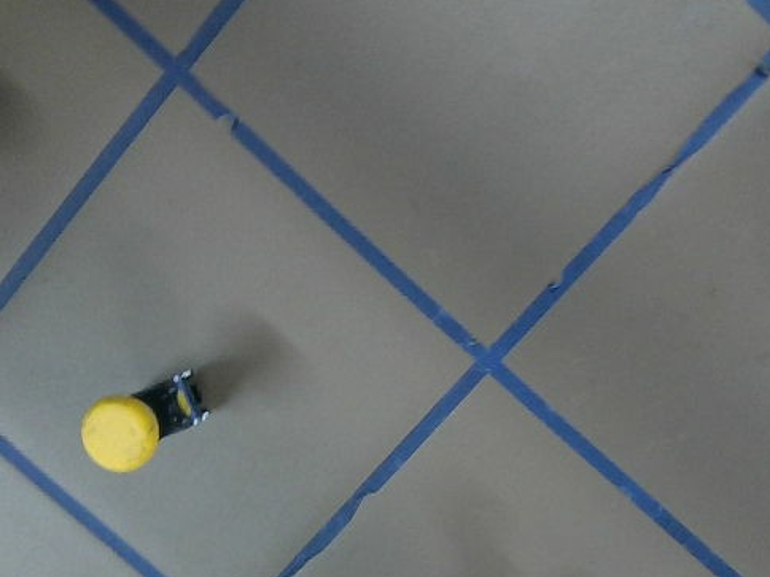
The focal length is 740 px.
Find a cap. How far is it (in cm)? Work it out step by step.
Position in the image: (120, 433)
Opposite edges: (81, 433), (158, 433)
Apparent size = 158 - 81 = 77 px
Actual size: about 3.8 cm
Distance = focal length * actual size / apparent size = 740 * 3.8 / 77 = 36.5 cm
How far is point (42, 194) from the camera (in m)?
0.427
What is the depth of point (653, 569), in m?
0.442
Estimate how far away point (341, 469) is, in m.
0.444
